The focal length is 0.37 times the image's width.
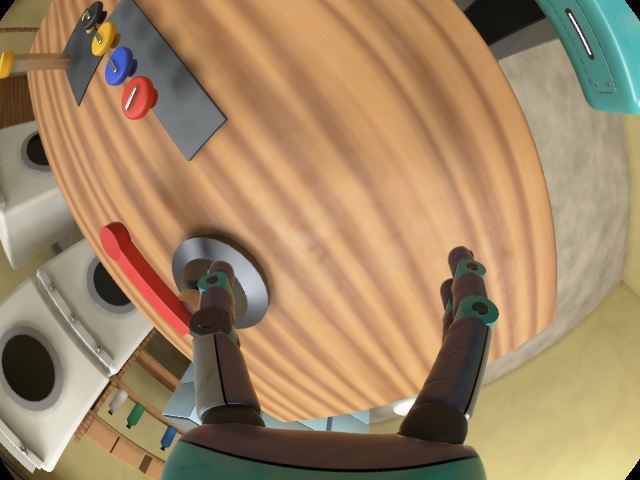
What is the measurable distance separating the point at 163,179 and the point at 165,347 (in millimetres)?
2423

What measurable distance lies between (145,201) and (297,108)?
0.245m

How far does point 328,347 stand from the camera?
33.0cm

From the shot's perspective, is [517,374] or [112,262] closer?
[112,262]

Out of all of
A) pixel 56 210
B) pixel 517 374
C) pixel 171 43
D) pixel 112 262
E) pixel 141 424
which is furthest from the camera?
pixel 141 424

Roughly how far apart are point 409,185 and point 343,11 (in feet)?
0.633

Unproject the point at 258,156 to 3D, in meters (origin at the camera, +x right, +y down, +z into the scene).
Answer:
(-0.063, -0.086, 0.224)

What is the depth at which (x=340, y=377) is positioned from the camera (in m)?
0.365

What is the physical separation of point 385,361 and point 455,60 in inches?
16.34

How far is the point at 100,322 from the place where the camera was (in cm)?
80.1

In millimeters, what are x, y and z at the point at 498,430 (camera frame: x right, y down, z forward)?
(1531, 1634, 1093)

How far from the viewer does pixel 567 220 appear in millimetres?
859

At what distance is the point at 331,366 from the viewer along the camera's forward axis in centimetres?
35.2

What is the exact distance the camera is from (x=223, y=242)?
253mm

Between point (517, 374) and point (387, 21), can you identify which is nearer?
point (387, 21)

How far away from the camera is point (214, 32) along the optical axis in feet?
0.541

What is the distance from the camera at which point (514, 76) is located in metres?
0.635

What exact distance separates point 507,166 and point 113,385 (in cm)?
217.3

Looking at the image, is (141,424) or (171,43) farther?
(141,424)

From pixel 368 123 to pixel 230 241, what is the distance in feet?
0.647

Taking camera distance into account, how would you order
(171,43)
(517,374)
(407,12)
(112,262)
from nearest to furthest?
(407,12)
(171,43)
(112,262)
(517,374)

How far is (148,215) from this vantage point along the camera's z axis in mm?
272

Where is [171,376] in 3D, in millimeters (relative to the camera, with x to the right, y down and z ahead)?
(-1222, 1124, 1421)
